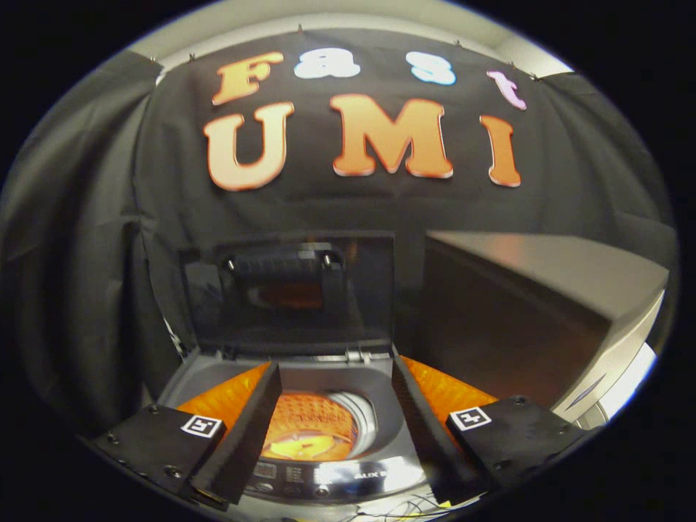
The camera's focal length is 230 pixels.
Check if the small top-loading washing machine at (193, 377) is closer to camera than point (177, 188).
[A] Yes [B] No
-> [A] Yes
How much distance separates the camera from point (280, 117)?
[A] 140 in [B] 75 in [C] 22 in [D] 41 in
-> [C] 22 in
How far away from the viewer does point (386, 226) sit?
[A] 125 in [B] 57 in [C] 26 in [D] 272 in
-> [C] 26 in
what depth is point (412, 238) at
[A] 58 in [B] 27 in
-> [B] 27 in
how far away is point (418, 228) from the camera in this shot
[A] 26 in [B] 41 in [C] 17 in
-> [A] 26 in
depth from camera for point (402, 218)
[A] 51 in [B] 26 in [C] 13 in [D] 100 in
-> [B] 26 in
